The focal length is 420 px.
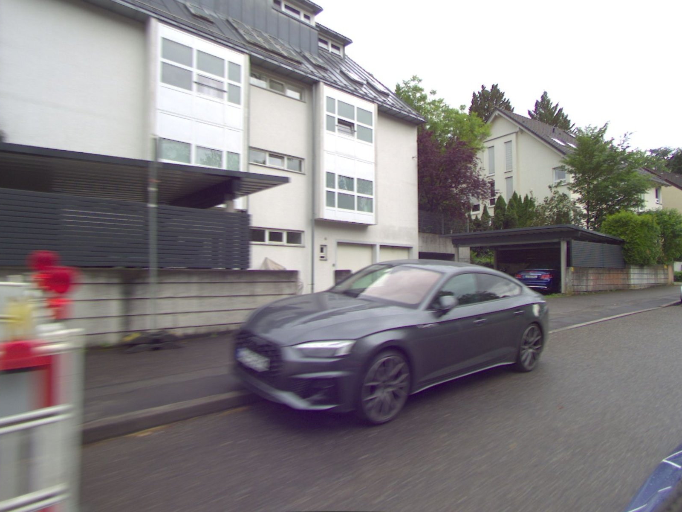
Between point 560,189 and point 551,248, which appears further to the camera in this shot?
point 560,189

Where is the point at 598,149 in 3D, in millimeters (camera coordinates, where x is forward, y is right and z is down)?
(23402, 15120, -5749)

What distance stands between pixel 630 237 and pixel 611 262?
2.15m

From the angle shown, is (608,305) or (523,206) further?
(523,206)

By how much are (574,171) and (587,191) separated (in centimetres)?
134

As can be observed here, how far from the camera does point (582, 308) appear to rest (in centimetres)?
1181

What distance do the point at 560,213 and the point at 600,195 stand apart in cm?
277

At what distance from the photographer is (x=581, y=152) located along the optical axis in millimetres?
23459

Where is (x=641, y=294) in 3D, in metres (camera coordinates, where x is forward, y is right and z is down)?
(15.40, 11.51, 1.34)

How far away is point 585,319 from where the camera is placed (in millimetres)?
9816

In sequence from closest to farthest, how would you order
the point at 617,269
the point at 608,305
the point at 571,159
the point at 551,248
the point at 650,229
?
1. the point at 608,305
2. the point at 617,269
3. the point at 650,229
4. the point at 551,248
5. the point at 571,159

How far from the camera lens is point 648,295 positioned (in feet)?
49.4

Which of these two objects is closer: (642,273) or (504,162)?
(642,273)

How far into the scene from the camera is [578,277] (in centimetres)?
1580

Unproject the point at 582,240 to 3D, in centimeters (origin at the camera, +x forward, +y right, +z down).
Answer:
(1652, 1003, -59)

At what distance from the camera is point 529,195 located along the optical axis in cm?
2960

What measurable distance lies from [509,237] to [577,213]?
8.19 meters

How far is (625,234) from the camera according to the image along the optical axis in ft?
61.7

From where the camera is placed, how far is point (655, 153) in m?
72.0

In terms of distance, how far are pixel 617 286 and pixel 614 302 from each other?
5.49 metres

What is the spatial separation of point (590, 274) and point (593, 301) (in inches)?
134

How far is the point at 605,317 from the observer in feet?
33.5

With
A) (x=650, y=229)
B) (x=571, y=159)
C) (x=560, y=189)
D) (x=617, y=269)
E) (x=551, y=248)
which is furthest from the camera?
(x=560, y=189)
